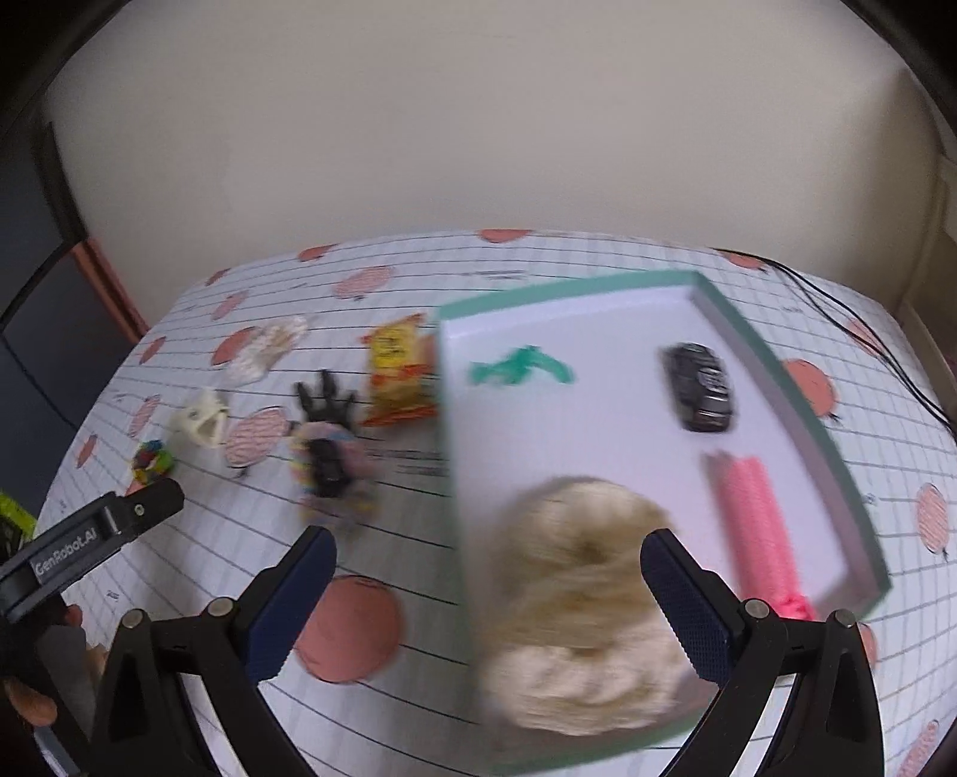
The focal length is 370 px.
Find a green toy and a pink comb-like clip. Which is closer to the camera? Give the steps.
Green toy: at (513, 370), depth ≈ 24.0 cm
Pink comb-like clip: at (752, 513), depth ≈ 14.5 cm
Comparison: 14.5 < 24.0
Closer to the camera: pink comb-like clip
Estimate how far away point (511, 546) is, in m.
0.16
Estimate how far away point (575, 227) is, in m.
0.42
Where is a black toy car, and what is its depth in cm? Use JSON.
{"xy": [699, 384], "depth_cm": 19.1}
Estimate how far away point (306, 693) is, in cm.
14.1
